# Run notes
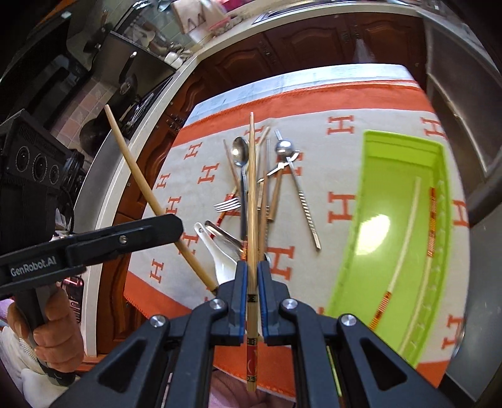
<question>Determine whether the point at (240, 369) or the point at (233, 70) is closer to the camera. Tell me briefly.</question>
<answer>The nearer one is the point at (240, 369).</answer>
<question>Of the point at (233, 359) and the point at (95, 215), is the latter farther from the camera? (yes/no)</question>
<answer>yes</answer>
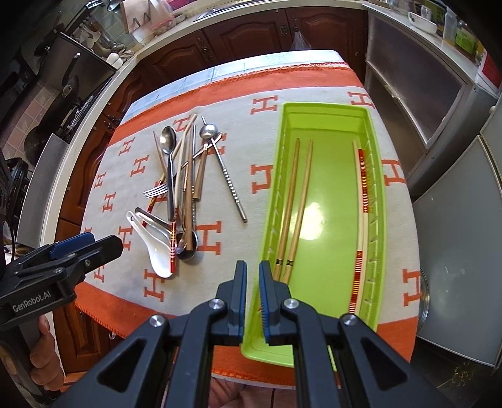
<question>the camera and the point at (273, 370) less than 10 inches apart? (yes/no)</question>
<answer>yes</answer>
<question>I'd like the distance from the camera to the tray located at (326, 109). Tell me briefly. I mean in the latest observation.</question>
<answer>It's roughly 8.3 inches from the lens.</answer>
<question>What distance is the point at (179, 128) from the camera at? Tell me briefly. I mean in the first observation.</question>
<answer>Approximately 26.1 inches.</answer>
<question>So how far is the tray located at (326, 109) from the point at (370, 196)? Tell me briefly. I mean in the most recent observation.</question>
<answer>Estimated: 4.9 inches.</answer>
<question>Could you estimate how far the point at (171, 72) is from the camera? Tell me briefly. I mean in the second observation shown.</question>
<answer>The point at (171, 72) sits about 27.5 inches away.</answer>
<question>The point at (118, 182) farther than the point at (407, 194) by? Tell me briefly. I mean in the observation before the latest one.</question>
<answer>10.8 inches.</answer>
